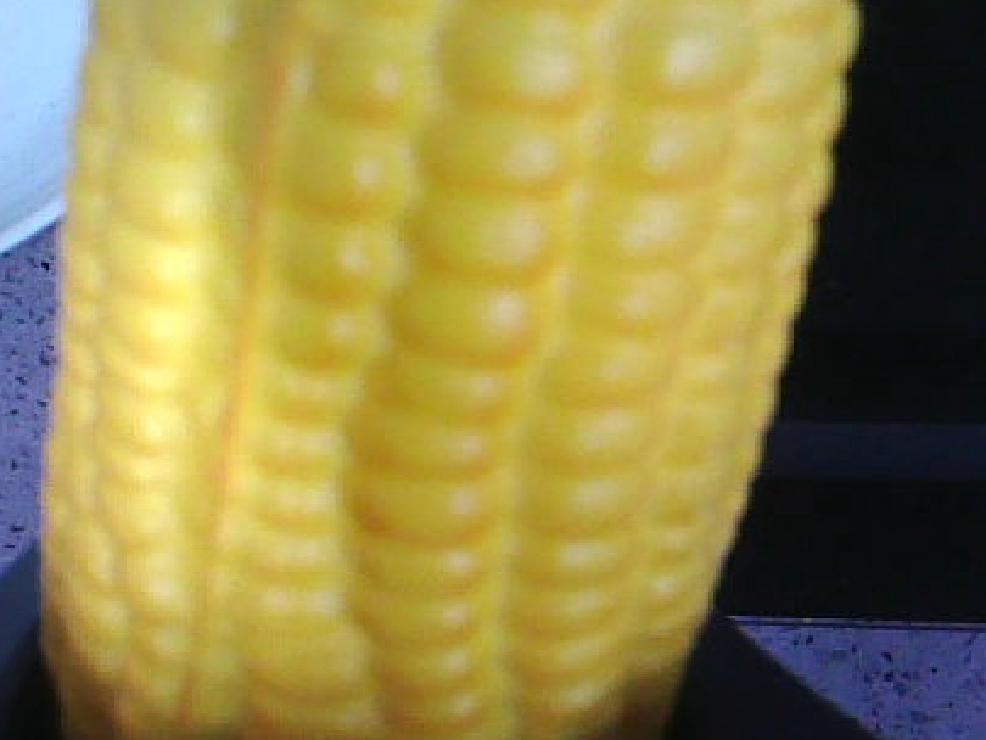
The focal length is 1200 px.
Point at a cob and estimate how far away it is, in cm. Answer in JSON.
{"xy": [473, 40], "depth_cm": 6.4}
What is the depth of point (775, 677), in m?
0.09
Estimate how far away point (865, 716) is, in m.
0.23
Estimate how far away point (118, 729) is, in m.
0.08
